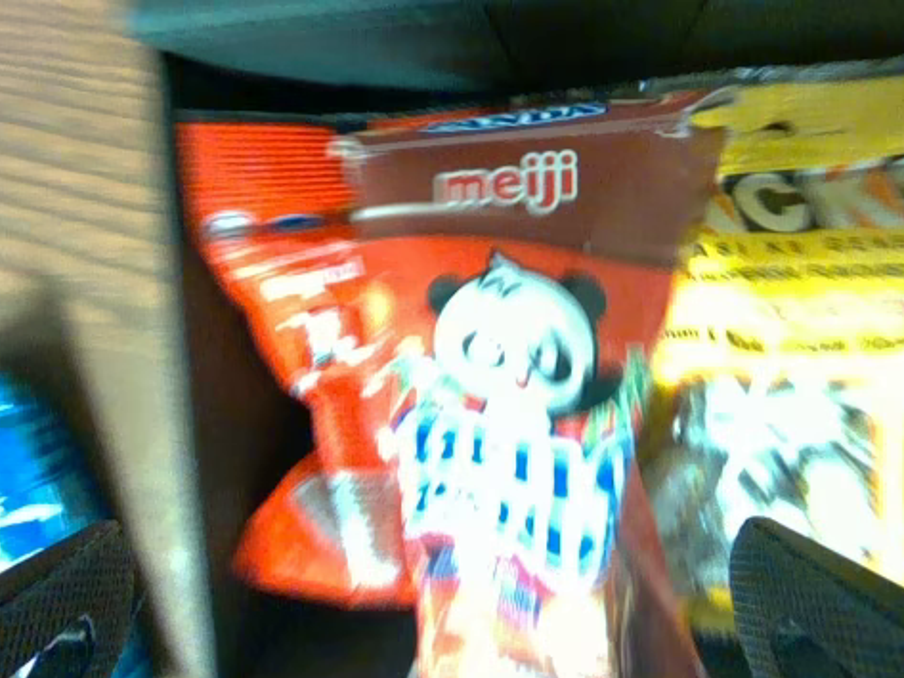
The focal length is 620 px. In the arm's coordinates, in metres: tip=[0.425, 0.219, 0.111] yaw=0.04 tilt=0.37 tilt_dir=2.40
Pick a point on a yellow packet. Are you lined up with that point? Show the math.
Yellow packet: at (868, 163)
Where the gripper would land: (518, 385)
Gap right in the image ≈ 0.082 m
Gap up in the image ≈ 0.068 m
Image right, in the arm's axes = (cos(yaw), sin(yaw)) = (cos(0.04), sin(0.04)) = (0.999, 0.040)
Image up, in the arm's axes = (-sin(yaw), cos(yaw)) = (-0.040, 0.999)
Move = gap right * image right + gap up * image up = 0.082 * (0.999, 0.040) + 0.068 * (-0.040, 0.999) = (0.079, 0.071) m
New position = tip + move = (0.425, 0.219) + (0.079, 0.071) = (0.504, 0.290) m
Distance to move = sqrt(0.079^2 + 0.071^2) = 0.106 m
Lined up (within 0.02 m)? 0.106 >= 0.02, so no
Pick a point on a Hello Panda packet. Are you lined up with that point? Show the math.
Hello Panda packet: at (413, 304)
Where the gripper would land: (518, 385)
Gap right in the image ≈ -0.019 m
Gap up in the image ≈ 0.034 m
Image right, in the arm's axes = (cos(yaw), sin(yaw)) = (cos(0.04), sin(0.04)) = (0.999, 0.040)
Image up, in the arm's axes = (-sin(yaw), cos(yaw)) = (-0.040, 0.999)
Move = gap right * image right + gap up * image up = -0.019 * (0.999, 0.040) + 0.034 * (-0.040, 0.999) = (-0.020, 0.033) m
New position = tip + move = (0.425, 0.219) + (-0.020, 0.033) = (0.405, 0.252) m
Distance to move = sqrt((-0.020)^2 + 0.033^2) = 0.039 m
Lined up (within 0.02 m)? 0.039 >= 0.02, so no
